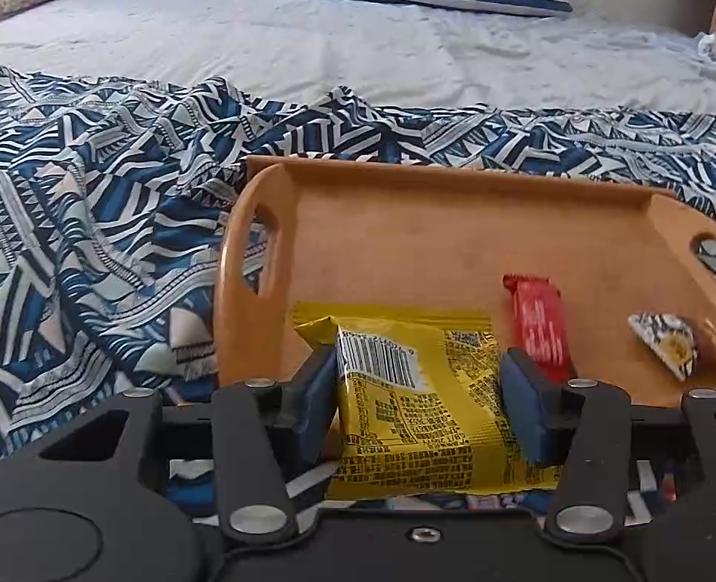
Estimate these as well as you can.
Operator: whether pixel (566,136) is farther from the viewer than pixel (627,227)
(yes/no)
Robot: yes
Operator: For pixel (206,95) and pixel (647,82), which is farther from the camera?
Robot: pixel (647,82)
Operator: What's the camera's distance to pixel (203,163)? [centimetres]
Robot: 40.8 centimetres
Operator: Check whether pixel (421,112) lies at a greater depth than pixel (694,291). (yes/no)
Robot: yes
